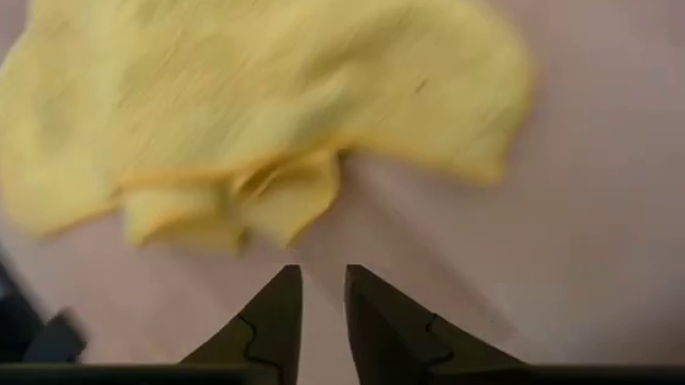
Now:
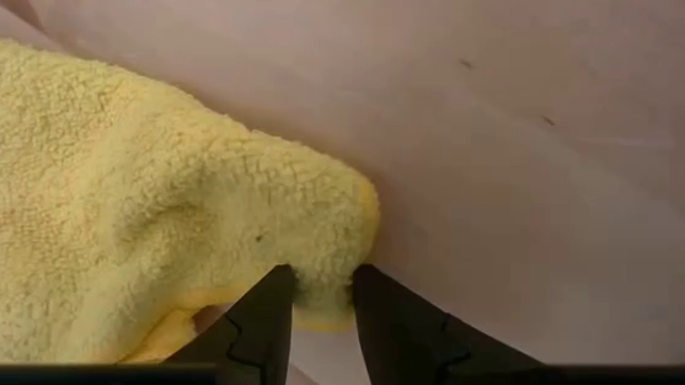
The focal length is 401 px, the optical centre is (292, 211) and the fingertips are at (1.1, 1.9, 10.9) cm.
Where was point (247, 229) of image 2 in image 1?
[411, 79]
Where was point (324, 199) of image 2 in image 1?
[482, 58]
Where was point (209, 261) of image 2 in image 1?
[372, 104]
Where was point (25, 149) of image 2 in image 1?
out of view
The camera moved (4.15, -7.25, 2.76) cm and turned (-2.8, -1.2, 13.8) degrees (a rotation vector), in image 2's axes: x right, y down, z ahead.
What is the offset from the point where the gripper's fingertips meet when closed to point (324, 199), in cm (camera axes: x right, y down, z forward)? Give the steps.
Match in image 1: (482, 58)
Lens distortion: small
With the camera's turn undone = (482, 58) rotated by (2.8, 1.2, -13.8) degrees = (451, -10)
Parallax in y = -10 − 199 = -209 px
Pixels from centre = -10 − 211 = -221 px
Depth = (focal length × move down − pixels from centre × move ahead) ÷ parallax = (401 × (-7.25) − (-221) × 2.76) ÷ (-209) = (-2907.25 − (-609.96)) ÷ (-209) = -2297.29 ÷ (-209) = 11.0 cm
Right of the camera = (x − centre x) × depth ÷ focal length = (324 − 292) × 11.0 ÷ 401 = 0.9 cm
Down from the camera = (y − centre y) × depth ÷ focal length = (199 − 211) × 11.0 ÷ 401 = -0.3 cm
Offset = (right, down, depth) − fingertips = (0.9, -0.3, 11.0) − (1.1, 1.9, 10.9) = (-0.2, -2.2, 0.1) cm
Would closing now pinch that exact spot? no
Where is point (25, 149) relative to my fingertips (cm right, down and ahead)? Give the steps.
Match in image 1: out of view, so can't triangulate
Depth by eye ≈ 12.5 cm
Right of the camera = (x − centre x) × depth ÷ focal length = (25 − 292) × 12.5 ÷ 401 = -8.3 cm
Down from the camera = (y − centre y) × depth ÷ focal length = (149 − 211) × 12.5 ÷ 401 = -1.9 cm
Offset = (right, down, depth) − fingertips = (-8.3, -1.9, 12.5) − (1.1, 1.9, 10.9) = (-9.4, -3.8, 1.6) cm
Would closing now pinch that exact spot? no
